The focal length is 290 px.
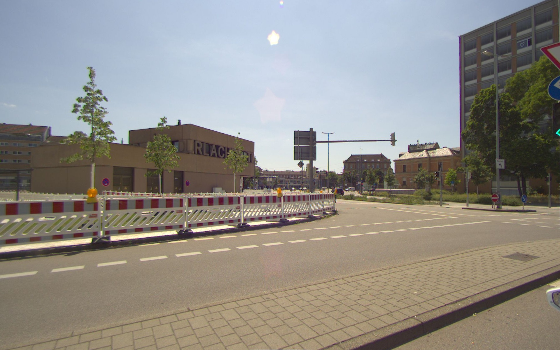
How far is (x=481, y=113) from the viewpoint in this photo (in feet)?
135

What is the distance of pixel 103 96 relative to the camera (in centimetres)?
1130

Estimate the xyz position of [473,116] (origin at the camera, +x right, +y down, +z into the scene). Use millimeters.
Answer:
(29292, -8887, 43919)

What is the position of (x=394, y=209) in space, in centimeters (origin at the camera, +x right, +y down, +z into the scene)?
(685, 190, 1755)

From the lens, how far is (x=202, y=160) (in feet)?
101

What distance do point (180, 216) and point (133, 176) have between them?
11.9 metres

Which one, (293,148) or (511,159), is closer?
(293,148)

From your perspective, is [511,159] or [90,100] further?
[511,159]

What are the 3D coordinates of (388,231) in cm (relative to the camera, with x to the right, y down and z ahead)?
(332, 163, 899)

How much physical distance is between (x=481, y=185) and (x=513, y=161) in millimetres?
21928

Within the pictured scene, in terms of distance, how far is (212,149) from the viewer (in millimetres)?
32445

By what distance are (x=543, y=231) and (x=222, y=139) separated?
30.0 meters

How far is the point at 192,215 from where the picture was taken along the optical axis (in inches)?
581

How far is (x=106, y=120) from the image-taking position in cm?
1126

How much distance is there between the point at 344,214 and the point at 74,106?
12.5 meters

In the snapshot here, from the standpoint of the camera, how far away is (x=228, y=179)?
116ft

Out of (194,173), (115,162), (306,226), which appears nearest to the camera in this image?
(306,226)

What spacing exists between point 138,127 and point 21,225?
70.5ft

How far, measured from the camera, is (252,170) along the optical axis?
40533 millimetres

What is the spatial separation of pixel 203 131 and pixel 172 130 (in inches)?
126

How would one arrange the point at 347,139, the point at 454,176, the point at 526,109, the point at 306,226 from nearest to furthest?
the point at 306,226 → the point at 347,139 → the point at 526,109 → the point at 454,176

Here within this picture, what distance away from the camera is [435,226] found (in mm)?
9922

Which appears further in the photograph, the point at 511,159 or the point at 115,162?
the point at 511,159
